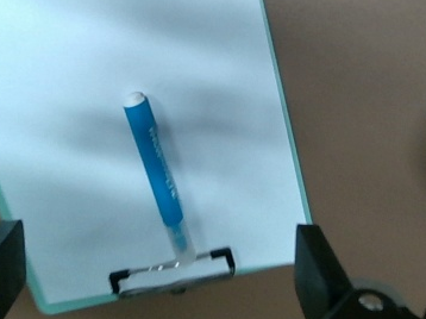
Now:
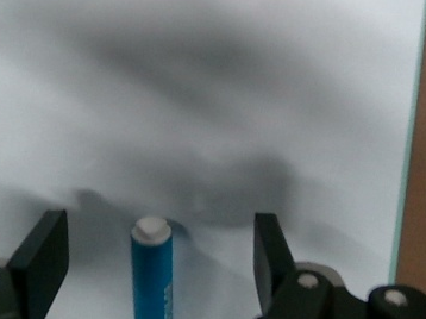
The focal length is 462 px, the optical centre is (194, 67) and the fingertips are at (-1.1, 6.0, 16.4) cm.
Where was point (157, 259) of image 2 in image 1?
[139, 113]
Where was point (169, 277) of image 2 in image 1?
[152, 123]
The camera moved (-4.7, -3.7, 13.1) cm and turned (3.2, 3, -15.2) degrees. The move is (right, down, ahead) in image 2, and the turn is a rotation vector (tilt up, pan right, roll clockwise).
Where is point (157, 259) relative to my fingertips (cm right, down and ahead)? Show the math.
Match in image 1: (139, 113)
Lens distortion: small
Corrected for the turn = (139, 113) rotated by (-3.2, -3, 15.2) degrees = (100, 120)
Parallax in y = 120 − 259 = -139 px
Pixels from centre = 120 − 67 = 53 px
Depth = (focal length × move down − pixels from centre × move ahead) / parallax = (462 × (-3.7) − 53 × 13.1) / (-139) = (-1709.4 − 694.3) / (-139) = -2403.7 / (-139) = 17.3 cm
Right of the camera = (x − centre x) × depth / focal length = (157 − 194) × 17.3 / 462 = -1.4 cm
Down from the camera = (y − centre y) × depth / focal length = (259 − 67) × 17.3 / 462 = 7.2 cm
From the fingertips = (right, down, depth) − fingertips = (-1.4, 7.2, 17.3) − (-1.1, 6.0, 16.4) = (-0.3, 1.2, 0.9) cm
If I closed now, would that point be between the fingertips? maybe
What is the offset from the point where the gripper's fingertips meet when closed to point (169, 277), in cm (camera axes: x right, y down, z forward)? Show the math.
Match in image 1: (152, 123)
Lens distortion: small
Corrected for the turn = (152, 123) rotated by (-3.2, -3, 15.2) degrees = (110, 133)
Parallax in y = 133 − 277 = -144 px
Pixels from centre = 133 − 67 = 66 px
Depth = (focal length × move down − pixels from centre × move ahead) / parallax = (462 × (-3.7) − 66 × 13.1) / (-144) = (-1709.4 − 864.6) / (-144) = -2574 / (-144) = 17.9 cm
Right of the camera = (x − centre x) × depth / focal length = (169 − 194) × 17.9 / 462 = -1.0 cm
Down from the camera = (y − centre y) × depth / focal length = (277 − 67) × 17.9 / 462 = 8.1 cm
From the fingertips = (right, down, depth) − fingertips = (-1.0, 8.1, 17.9) − (-1.1, 6.0, 16.4) = (0.1, 2.1, 1.5) cm
If I closed now, would that point be between the fingertips? no
